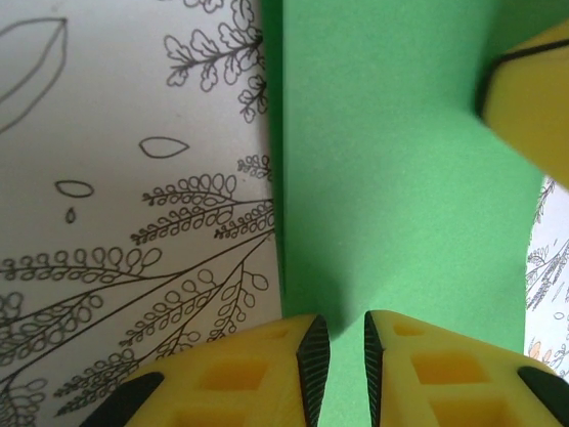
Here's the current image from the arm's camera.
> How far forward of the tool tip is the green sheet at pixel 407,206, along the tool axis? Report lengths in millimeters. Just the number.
15
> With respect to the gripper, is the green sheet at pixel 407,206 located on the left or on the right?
right
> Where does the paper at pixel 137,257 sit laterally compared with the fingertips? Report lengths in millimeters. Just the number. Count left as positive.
33
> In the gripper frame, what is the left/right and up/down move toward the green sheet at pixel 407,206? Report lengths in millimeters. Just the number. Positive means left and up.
[-17, 24]
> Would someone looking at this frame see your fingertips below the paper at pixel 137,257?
yes
